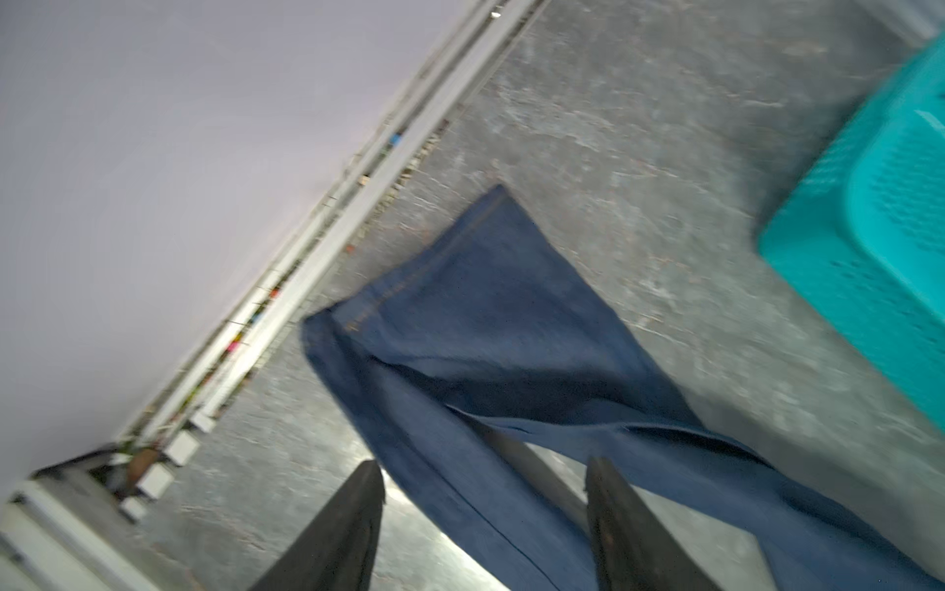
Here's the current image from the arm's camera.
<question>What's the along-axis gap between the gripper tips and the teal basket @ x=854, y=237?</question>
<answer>10.4cm.</answer>
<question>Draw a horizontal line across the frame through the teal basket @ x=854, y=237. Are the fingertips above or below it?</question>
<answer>Below.</answer>
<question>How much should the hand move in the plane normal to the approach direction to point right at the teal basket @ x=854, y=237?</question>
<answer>Right 20.2cm and up 3.3cm.</answer>
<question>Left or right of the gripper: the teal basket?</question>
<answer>Right.</answer>
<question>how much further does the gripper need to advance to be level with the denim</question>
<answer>15.9cm.</answer>
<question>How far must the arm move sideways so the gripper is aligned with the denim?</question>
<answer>Right 0.7cm.</answer>
